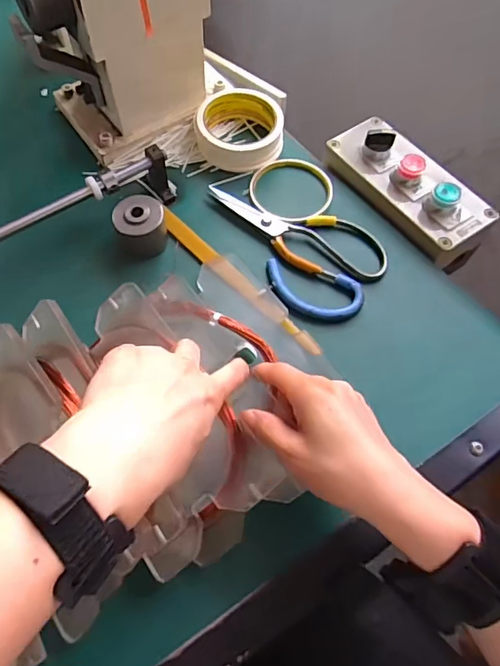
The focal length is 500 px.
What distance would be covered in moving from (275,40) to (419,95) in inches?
19.27

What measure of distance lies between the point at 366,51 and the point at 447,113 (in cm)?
29.2

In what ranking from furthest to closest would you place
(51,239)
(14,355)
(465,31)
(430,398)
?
(465,31) > (51,239) > (430,398) > (14,355)

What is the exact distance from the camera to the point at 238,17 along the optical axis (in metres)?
1.436

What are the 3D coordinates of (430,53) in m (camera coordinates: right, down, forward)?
(0.408, -0.638, 1.141)

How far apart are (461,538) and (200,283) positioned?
0.281 m

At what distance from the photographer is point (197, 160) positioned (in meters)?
0.536

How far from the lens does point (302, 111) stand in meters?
1.527

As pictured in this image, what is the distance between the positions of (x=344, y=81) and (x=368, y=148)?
1.015 meters

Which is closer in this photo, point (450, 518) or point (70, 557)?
point (70, 557)

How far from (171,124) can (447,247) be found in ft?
1.043

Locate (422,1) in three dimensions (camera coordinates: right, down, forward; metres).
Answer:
(0.378, -0.733, 1.096)

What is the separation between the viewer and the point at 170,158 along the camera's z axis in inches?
21.24

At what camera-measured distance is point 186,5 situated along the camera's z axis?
1.515 ft

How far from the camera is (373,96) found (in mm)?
1338

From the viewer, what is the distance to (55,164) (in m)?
0.539

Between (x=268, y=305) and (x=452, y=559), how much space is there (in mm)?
241

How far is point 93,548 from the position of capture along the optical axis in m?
0.197

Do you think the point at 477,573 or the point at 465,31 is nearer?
the point at 477,573

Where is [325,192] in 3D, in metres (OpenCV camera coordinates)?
(0.078, -0.149, 0.526)

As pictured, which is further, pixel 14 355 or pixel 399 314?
pixel 399 314

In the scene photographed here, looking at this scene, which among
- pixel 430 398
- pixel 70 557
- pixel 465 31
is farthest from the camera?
pixel 465 31

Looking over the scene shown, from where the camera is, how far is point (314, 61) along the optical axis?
1.408m
